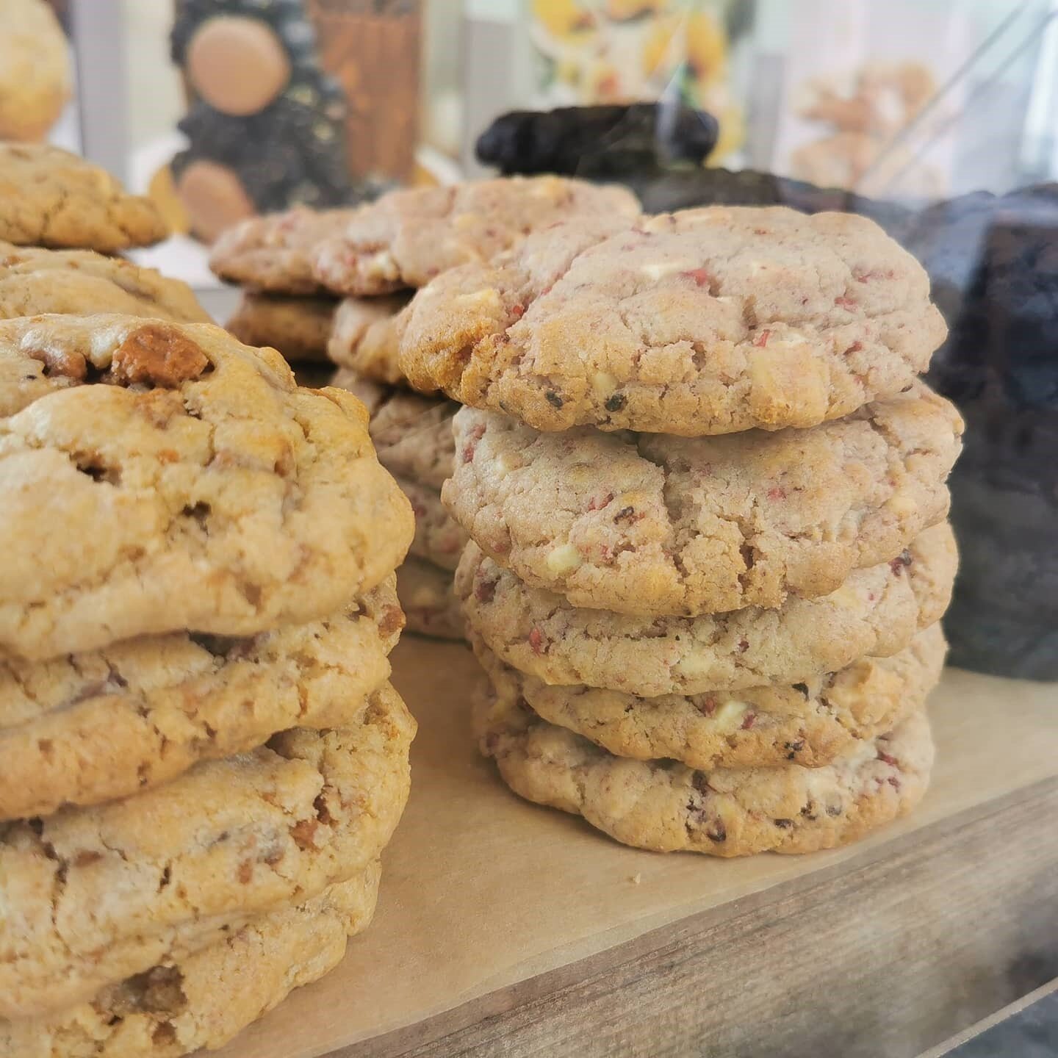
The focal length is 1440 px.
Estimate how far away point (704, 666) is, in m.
0.279
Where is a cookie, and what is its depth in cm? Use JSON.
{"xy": [678, 325], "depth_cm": 26.2}
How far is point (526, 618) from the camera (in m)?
0.295
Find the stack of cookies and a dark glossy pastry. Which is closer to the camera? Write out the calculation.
Stack of cookies: at (697, 519), depth: about 27.2 cm
Dark glossy pastry: at (599, 139), depth: about 45.2 cm
Compare the depths: 27.2 < 45.2
Closer to the camera: stack of cookies
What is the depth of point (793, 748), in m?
0.288
